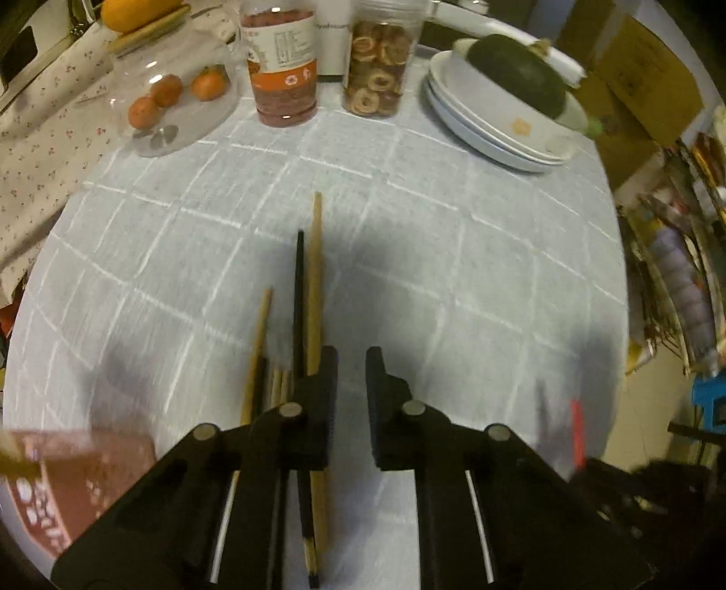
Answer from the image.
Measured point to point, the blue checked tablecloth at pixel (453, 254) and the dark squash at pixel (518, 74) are 159 mm apart.
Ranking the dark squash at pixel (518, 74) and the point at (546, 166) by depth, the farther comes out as the point at (546, 166).
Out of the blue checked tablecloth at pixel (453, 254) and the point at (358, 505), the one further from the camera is the blue checked tablecloth at pixel (453, 254).
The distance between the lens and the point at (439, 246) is 183 mm.
